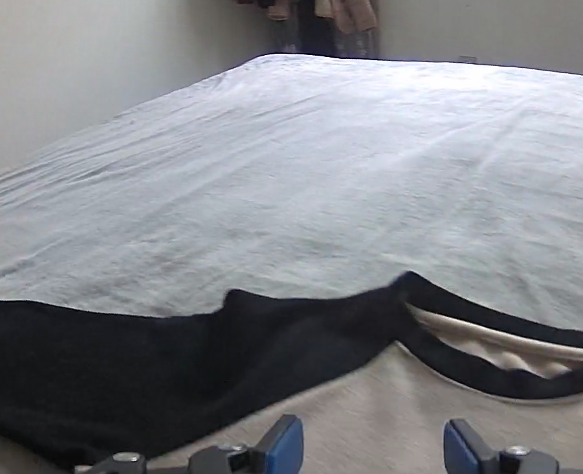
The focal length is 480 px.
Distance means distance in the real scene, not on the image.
Tell me how far it is between the point at (x=105, y=435) and the point at (x=139, y=441). Reply in plain English.
Around 21 mm, point to point.
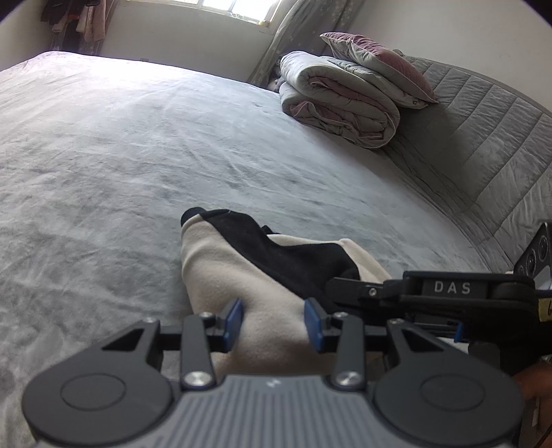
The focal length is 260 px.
Tell me how far it is between the point at (x=101, y=156) and the point at (x=421, y=143). Reply in plain English.
Around 1143 mm, point to point.
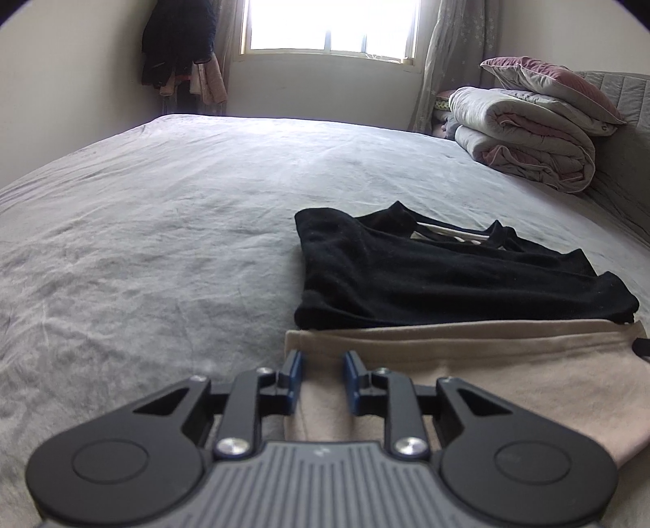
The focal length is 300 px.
Tell me how far it is between the point at (x=445, y=75) and the point at (x=347, y=290). Reply in plain English.
Around 2375 mm, point to point.
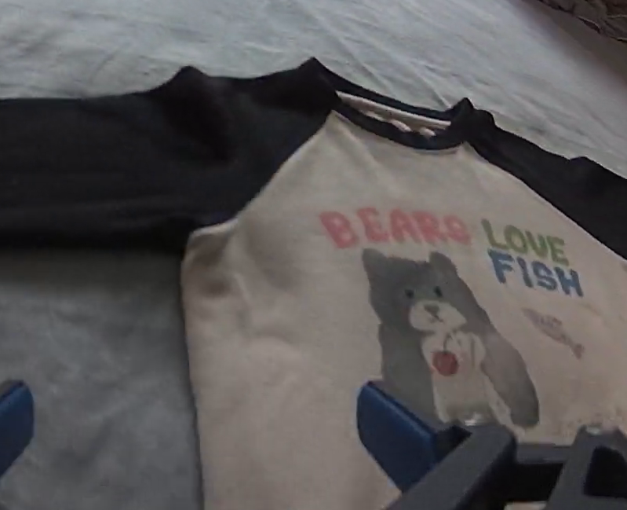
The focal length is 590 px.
Tell me how far it is between the point at (x=430, y=118) and the point at (x=500, y=339). Reply in plain English.
Around 218 mm, point to point.
